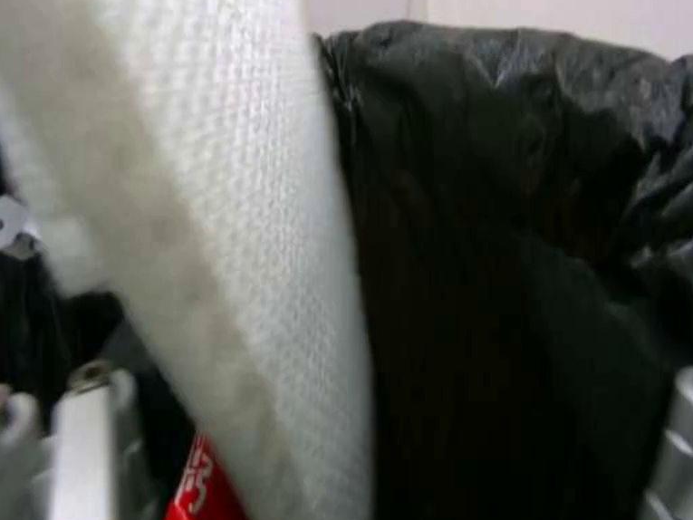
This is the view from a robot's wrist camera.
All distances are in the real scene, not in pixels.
Prompt: What distance separates the spot at pixel column 427, row 11 from the spot at pixel column 377, row 13?
Response: 12.2 centimetres

Prompt: hey which is further back, the spot at pixel column 427, row 11 or the spot at pixel column 649, row 26
Response: The spot at pixel column 427, row 11

Prompt: Give me the range from the camera to the spot at pixel column 666, row 7.
Response: 67.1 centimetres

Prompt: What's the z-distance of the spot at pixel column 688, row 32 from the camera?
Response: 65.8 centimetres

Prompt: What depth does the camera see the spot at pixel column 428, row 8 at?
Response: 103.2 centimetres

Prompt: Looking at this photo, what's the depth of the spot at pixel column 377, row 13?
Response: 100.6 centimetres

